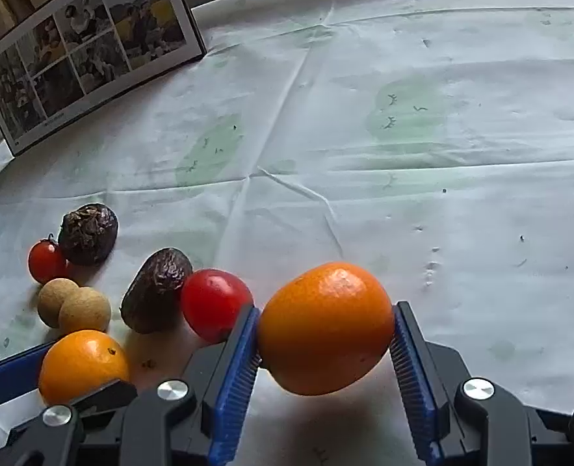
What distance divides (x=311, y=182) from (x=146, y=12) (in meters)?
0.30

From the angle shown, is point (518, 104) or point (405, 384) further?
point (518, 104)

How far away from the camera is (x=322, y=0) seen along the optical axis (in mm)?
360

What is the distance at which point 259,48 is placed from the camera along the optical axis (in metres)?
0.33

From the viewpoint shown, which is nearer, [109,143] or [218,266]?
[218,266]

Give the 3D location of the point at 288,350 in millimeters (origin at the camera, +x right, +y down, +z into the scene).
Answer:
(0, 31, 103)

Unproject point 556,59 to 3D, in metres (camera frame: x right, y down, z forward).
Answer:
(0.168, -0.109, 0.192)

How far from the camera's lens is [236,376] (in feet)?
0.29

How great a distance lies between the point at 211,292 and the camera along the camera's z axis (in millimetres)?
143

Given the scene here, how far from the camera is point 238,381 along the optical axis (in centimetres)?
9.2

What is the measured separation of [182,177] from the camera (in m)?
0.24

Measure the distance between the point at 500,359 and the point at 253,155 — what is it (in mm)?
168

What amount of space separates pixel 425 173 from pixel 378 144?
1.33 inches

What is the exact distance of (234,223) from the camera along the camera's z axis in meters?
0.20

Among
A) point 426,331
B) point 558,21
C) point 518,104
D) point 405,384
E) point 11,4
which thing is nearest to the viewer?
point 405,384

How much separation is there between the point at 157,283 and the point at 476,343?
12.0 centimetres

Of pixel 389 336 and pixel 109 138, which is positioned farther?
pixel 109 138

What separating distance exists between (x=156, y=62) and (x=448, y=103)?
30.5 cm

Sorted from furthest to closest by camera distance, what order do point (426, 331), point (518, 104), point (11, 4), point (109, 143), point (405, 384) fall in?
1. point (11, 4)
2. point (109, 143)
3. point (518, 104)
4. point (426, 331)
5. point (405, 384)

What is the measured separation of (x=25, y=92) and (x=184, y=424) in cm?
47.5

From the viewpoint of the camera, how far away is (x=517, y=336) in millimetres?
113

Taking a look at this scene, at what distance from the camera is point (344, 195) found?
18.2 centimetres

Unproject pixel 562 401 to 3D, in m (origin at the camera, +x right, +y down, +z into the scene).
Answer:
(0.083, 0.054, 0.094)
